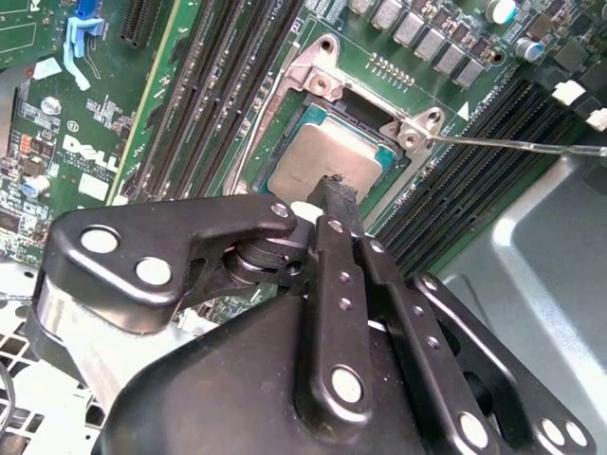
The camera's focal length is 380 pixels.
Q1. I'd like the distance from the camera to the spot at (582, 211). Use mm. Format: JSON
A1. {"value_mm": 160}

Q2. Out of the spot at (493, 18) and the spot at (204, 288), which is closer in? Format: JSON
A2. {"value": "spot at (204, 288)"}

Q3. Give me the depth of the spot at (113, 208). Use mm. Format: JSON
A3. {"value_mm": 77}

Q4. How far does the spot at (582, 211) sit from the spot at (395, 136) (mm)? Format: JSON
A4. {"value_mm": 87}

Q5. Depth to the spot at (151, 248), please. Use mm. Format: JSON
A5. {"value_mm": 72}

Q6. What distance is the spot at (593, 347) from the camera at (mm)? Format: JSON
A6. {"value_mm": 132}

